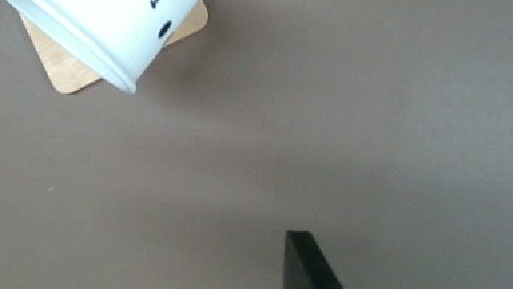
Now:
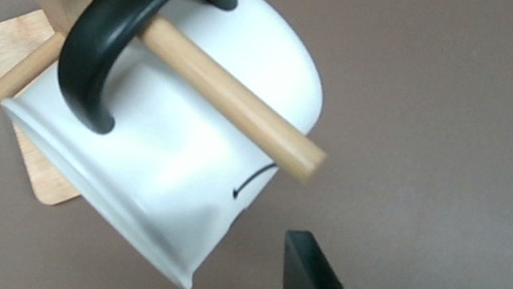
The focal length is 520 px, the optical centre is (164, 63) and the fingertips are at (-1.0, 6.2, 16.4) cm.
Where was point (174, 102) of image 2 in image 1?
out of view
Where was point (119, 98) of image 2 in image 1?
out of view
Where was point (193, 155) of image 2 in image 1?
out of view
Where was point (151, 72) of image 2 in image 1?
out of view
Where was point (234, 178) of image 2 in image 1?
out of view
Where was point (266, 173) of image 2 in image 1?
out of view
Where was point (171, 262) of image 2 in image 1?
[116, 68]
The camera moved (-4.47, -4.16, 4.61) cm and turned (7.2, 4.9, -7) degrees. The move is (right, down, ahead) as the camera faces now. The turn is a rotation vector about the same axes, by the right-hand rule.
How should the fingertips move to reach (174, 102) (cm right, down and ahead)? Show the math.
Match in image 1: out of view, so can't triangulate
Depth by eye: about 16.0 cm
Right of the camera = (x - centre x) * depth / focal length = (174 - 164) * 16.0 / 520 = 0.3 cm
Down from the camera = (y - centre y) * depth / focal length = (102 - 63) * 16.0 / 520 = 1.2 cm
Offset = (right, down, depth) - fingertips = (0.3, 1.2, 16.0) - (-1.0, 6.2, 16.4) = (1.3, -5.0, -0.4) cm
Would closing now pinch that exact spot? no
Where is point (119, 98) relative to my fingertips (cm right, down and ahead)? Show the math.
Match in image 1: out of view, so can't triangulate
Depth by eye: about 15.9 cm
Right of the camera = (x - centre x) * depth / focal length = (119 - 164) * 15.9 / 520 = -1.4 cm
Down from the camera = (y - centre y) * depth / focal length = (98 - 63) * 15.9 / 520 = 1.1 cm
Offset = (right, down, depth) - fingertips = (-1.4, 1.1, 15.9) - (-1.0, 6.2, 16.4) = (-0.4, -5.1, -0.5) cm
Would closing now pinch that exact spot? no
